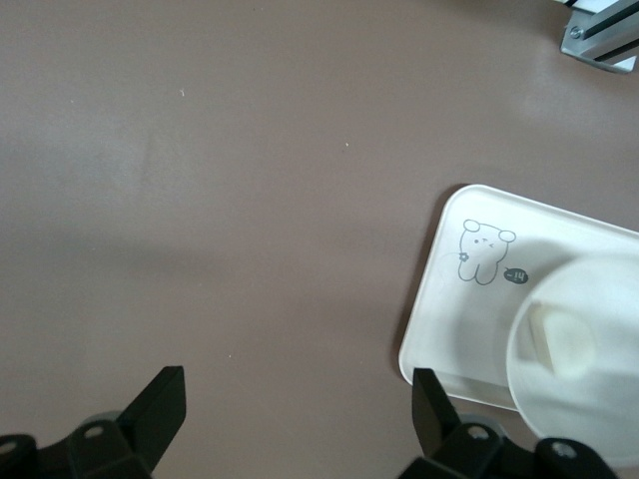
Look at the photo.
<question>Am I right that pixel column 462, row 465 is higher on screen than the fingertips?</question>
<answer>No.</answer>
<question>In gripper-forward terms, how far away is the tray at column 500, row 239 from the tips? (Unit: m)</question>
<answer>Approximately 0.241 m.</answer>
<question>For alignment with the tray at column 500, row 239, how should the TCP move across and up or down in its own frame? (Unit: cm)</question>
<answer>19.4 cm to the right / 4.5 cm up.</answer>
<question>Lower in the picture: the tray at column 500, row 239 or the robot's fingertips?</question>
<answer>The robot's fingertips.</answer>
